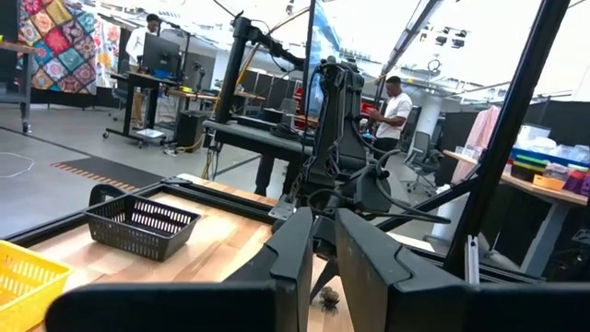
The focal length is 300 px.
- how much further does the gripper need to advance to be level with the yellow bin at column 33, row 277
[inches]
- 7.1in.
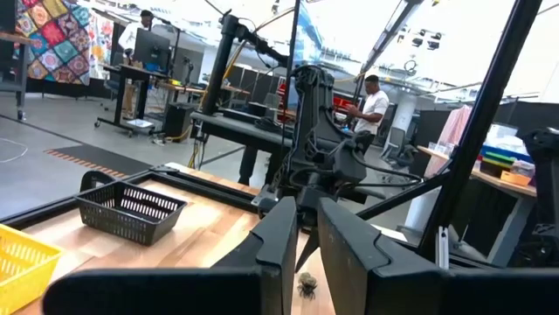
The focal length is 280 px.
- how much further does the gripper need to advance to be level with the yellow bin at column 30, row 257
[inches]
- 7.1in.
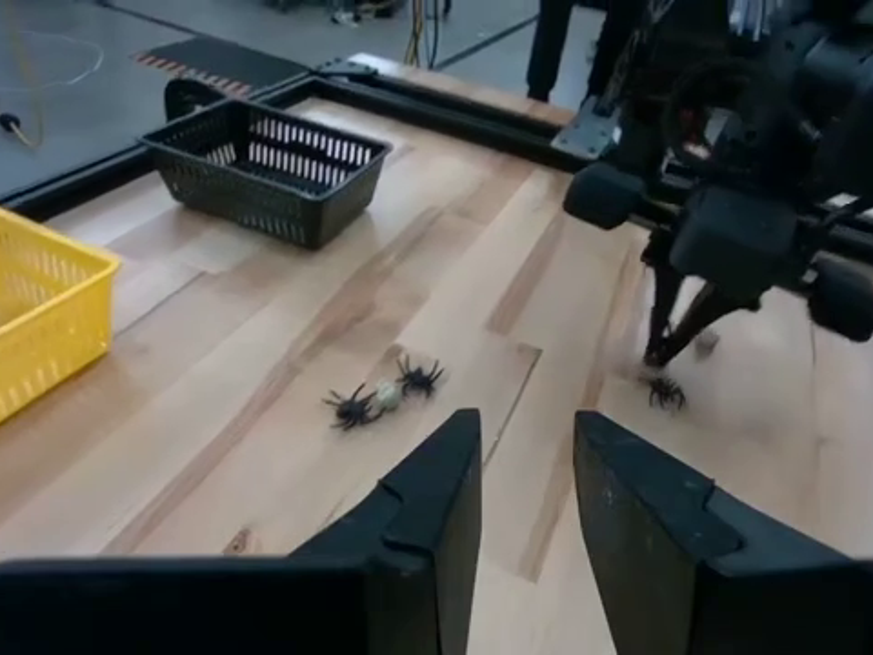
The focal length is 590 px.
- how much further does the gripper need to advance to be level with the yellow bin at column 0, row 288
[inches]
- 9.1in.
